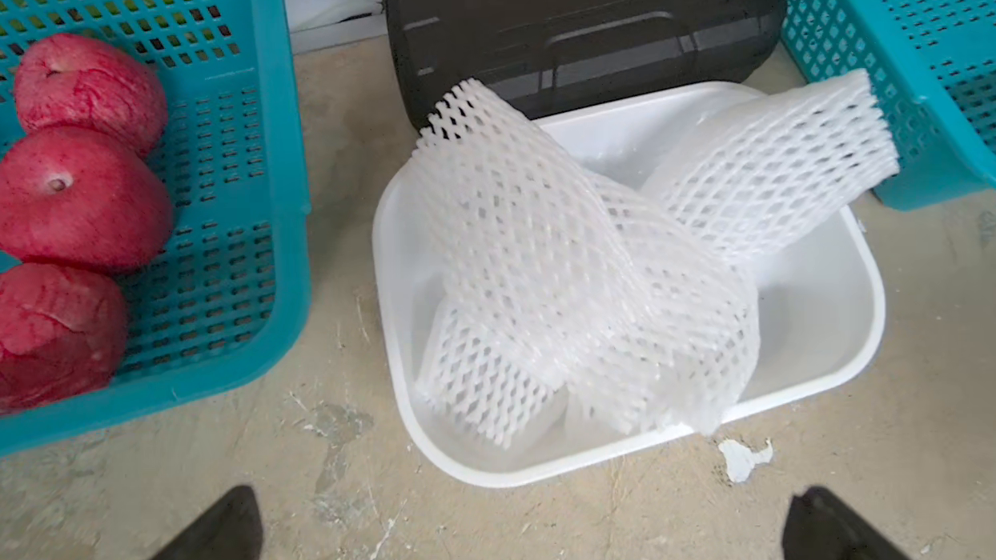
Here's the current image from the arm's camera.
Prompt: Check: the pink apple at (75,203) lies to the left of the end effector?
Response: Yes

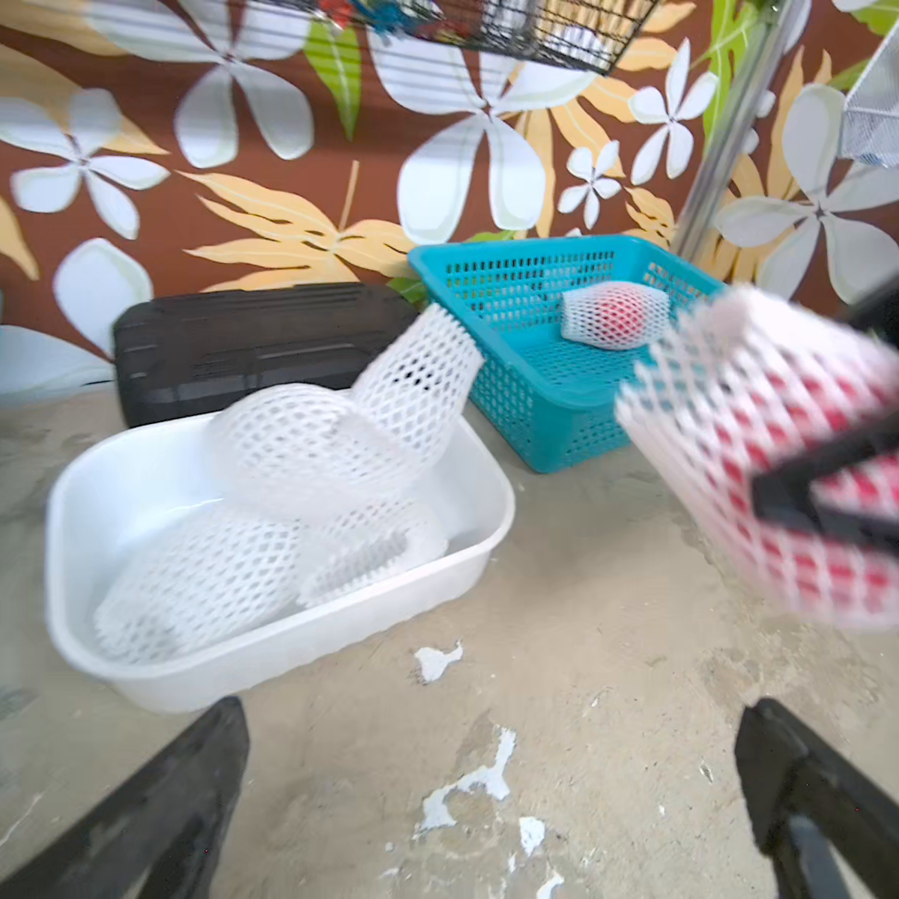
Prompt: Check: the white tray at (138,479) lies to the left of the end effector?
Response: Yes

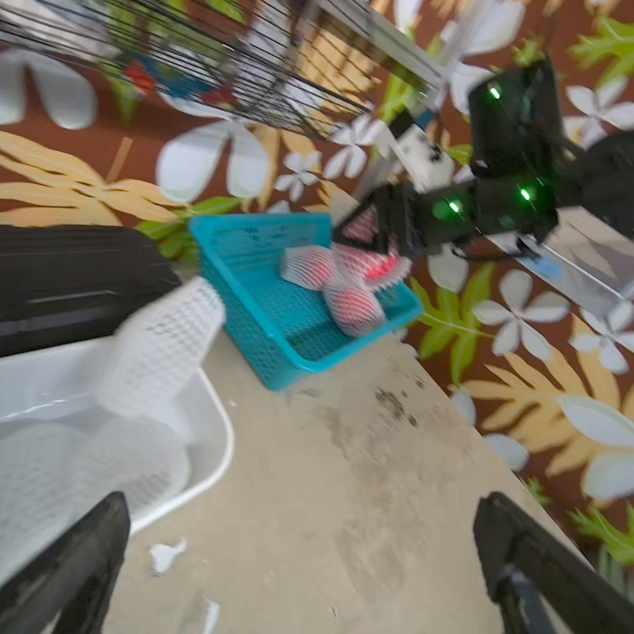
Prompt: Check: the teal basket at (281,351) lies to the left of the end effector?
Response: Yes

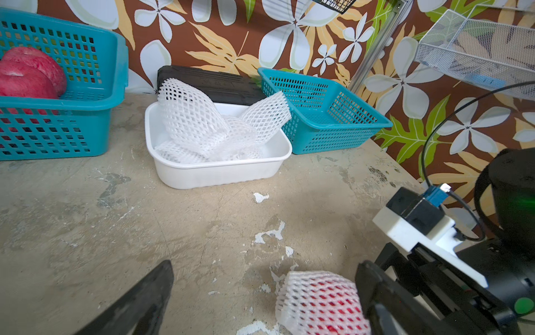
Prompt: Check: the teal basket at (47,128) lies to the left of the end effector?
Response: Yes

